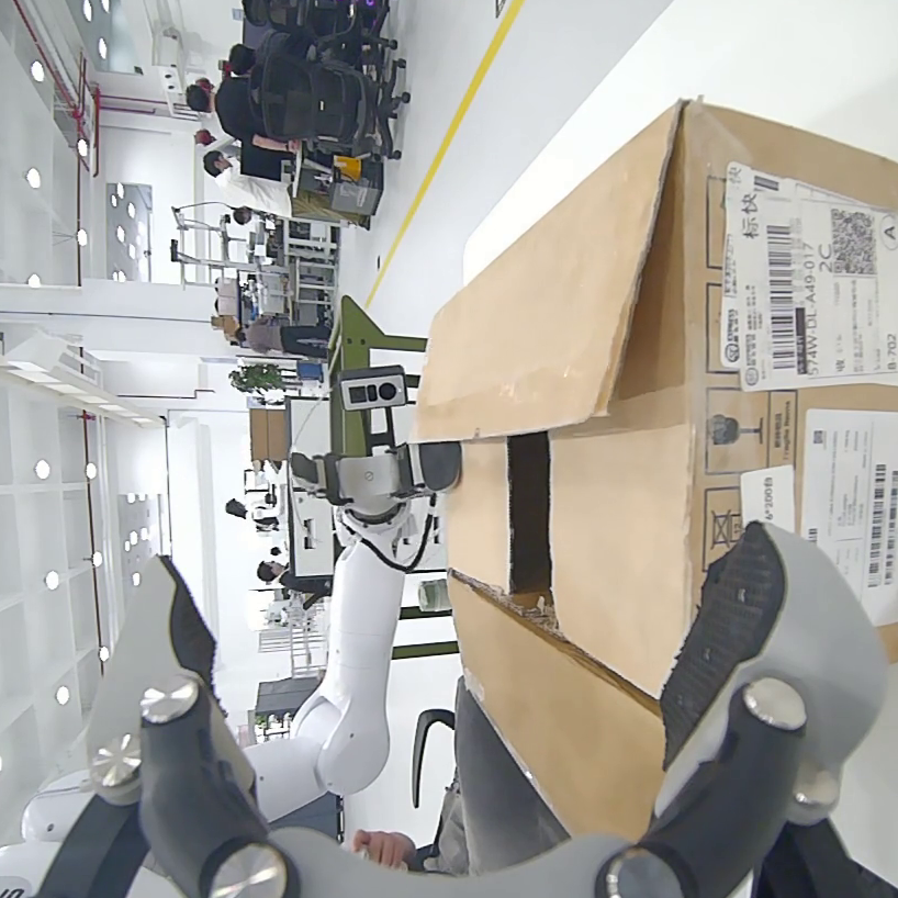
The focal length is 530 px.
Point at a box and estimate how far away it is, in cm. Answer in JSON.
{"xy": [633, 406], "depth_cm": 22.6}
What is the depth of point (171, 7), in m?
4.562
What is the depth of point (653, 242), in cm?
20.1
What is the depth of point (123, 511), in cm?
690.4
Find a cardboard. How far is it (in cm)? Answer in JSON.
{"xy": [590, 334], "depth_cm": 22.0}
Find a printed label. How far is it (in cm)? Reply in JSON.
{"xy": [867, 467], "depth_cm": 22.9}
